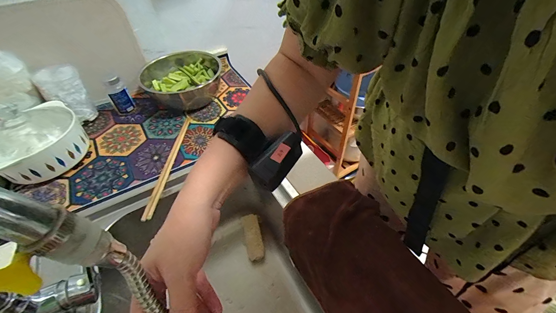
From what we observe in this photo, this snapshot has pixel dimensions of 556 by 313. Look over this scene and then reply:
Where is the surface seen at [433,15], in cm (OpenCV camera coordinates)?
(11.7, -10.6, 19.0)

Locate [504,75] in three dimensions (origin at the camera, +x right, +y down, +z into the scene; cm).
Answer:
(14.4, -5.2, 16.2)

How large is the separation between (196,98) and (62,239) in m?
0.53

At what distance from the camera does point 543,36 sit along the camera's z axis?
140 mm

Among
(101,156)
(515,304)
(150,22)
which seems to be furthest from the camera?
(150,22)

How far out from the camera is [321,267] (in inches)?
16.32

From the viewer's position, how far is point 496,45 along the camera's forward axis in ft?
0.60

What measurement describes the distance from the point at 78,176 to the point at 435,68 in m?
0.64

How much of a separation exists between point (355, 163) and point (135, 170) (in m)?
0.99

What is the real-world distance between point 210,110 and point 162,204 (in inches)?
10.97

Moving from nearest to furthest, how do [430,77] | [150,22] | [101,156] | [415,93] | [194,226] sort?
1. [430,77]
2. [194,226]
3. [415,93]
4. [101,156]
5. [150,22]

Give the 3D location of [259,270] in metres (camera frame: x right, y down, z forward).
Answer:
(-0.044, 0.264, 0.587)

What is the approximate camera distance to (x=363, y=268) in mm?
392

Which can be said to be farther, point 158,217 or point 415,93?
point 158,217

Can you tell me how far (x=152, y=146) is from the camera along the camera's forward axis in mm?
583

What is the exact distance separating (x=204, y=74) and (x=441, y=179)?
2.052 ft

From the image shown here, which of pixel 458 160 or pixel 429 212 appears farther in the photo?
pixel 429 212

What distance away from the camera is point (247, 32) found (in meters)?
0.81

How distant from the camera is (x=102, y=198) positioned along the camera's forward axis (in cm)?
49.2

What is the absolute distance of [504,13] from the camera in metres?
0.17

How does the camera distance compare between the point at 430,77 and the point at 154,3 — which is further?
the point at 154,3

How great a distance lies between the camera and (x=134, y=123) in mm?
635

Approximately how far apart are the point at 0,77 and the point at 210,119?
39.9cm
